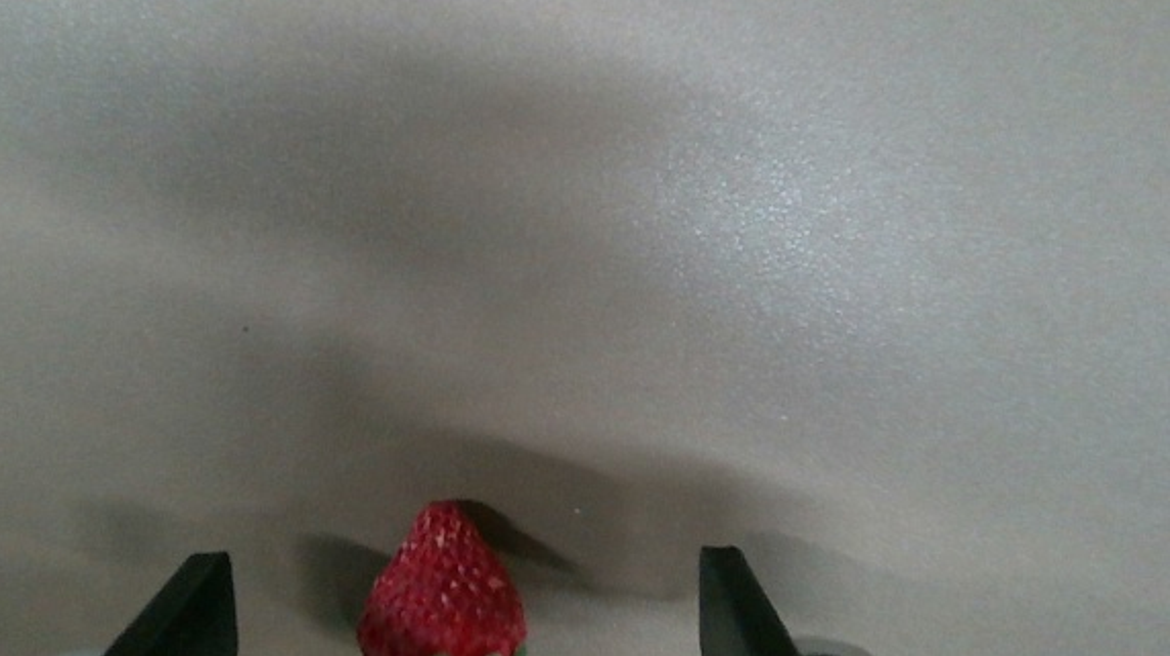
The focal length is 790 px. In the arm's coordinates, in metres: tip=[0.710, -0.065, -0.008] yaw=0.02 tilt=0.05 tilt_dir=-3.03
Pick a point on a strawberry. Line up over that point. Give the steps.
Strawberry: at (440, 634)
Spot straight below the gripper: (468, 562)
Offset right in the image ≈ -0.002 m
Offset up in the image ≈ 0.001 m
Image right, in the arm's axes = (cos(yaw), sin(yaw)) = (cos(0.02), sin(0.02)) = (1.000, 0.020)
Image up, in the arm's axes = (-sin(yaw), cos(yaw)) = (-0.020, 1.000)
Move = offset right × image right + offset up × image up = -0.002 × (1.000, 0.020) + 0.001 × (-0.020, 1.000) = (-0.002, 0.001) m
Goal = tip + move = (0.710, -0.065) + (-0.002, 0.001) = (0.708, -0.064) m
Length of the move = √((-0.002)² + 0.001²) = 0.002 m
Lined up before moving (within 0.02 m)? 0.002 < 0.02, so yes
